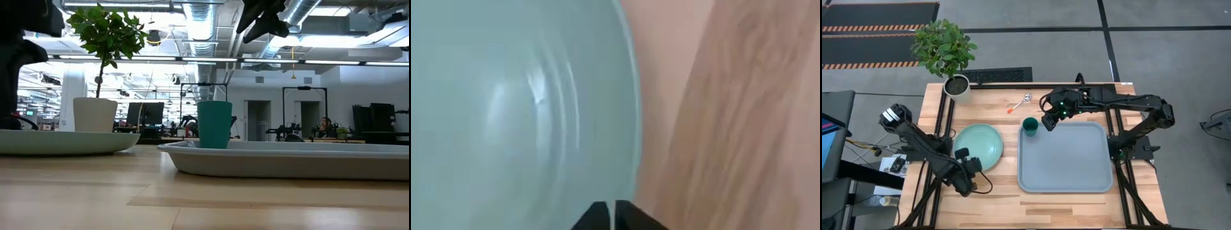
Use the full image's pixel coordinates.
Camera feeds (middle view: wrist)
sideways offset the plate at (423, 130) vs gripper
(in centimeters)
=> 8.7 cm to the left
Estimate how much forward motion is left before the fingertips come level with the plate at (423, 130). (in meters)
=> 0.071 m
